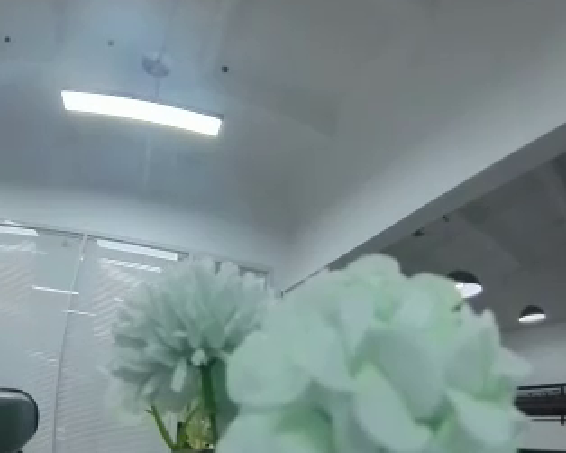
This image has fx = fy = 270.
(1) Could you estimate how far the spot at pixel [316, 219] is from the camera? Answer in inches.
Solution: Around 118.6 in.
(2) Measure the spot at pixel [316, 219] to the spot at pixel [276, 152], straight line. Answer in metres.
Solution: My estimate is 0.968 m.
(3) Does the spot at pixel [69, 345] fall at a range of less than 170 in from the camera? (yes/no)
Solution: yes
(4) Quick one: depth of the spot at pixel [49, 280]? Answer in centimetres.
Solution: About 209.6 cm.
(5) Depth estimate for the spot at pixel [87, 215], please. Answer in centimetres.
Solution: It's 262.9 cm away.
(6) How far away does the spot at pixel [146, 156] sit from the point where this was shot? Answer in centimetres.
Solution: The spot at pixel [146, 156] sits about 305.2 cm away.
